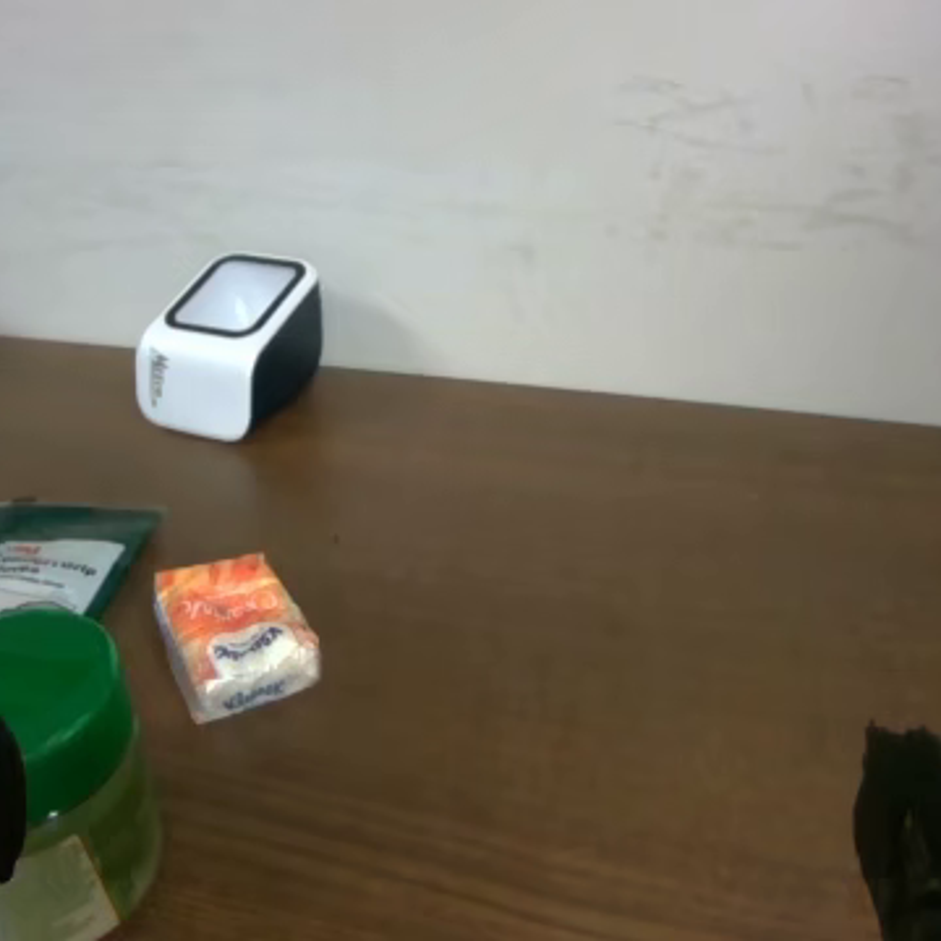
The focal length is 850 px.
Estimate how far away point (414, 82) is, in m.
0.555
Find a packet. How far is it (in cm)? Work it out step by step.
Position in the image: (241, 639)
Endpoints: (170, 651), (296, 609)
Size in pixels = √((296 - 170)² + (651 - 609)²) = 133 px
Physical size ≈ 5.3 cm
Depth = focal length · physical size / size in pixels = 850 · 5.3 / 133 = 33.9 cm
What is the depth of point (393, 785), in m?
0.308
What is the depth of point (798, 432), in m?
0.565
